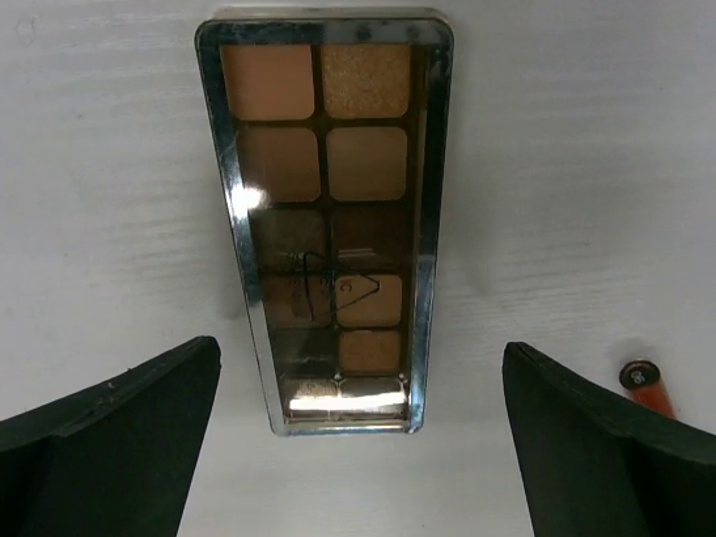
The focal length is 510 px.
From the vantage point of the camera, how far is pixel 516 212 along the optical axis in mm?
136

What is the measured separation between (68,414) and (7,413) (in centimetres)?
11.9

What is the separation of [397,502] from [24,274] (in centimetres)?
16.6

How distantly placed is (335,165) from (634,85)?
0.234ft

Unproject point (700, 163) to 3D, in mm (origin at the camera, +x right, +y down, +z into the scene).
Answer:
(87, -27, 127)

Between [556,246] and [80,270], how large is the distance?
13.4 centimetres

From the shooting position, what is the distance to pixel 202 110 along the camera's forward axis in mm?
120

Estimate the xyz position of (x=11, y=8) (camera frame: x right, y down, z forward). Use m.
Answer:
(-0.070, -0.053, 0.108)

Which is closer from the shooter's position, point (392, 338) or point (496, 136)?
point (496, 136)

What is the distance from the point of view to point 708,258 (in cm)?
14.4

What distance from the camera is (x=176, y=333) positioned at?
16.0cm

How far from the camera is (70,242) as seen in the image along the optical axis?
0.140m

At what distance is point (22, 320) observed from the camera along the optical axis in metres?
0.156

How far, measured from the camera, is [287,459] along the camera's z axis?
198 millimetres

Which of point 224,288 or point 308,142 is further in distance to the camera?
point 224,288

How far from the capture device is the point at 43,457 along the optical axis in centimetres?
7.4

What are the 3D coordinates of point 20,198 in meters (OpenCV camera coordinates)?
(-0.086, -0.018, 0.133)

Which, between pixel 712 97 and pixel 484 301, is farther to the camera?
pixel 484 301

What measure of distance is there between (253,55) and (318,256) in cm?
5.2

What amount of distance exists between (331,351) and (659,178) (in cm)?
10.3

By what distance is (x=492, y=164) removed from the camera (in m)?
0.128
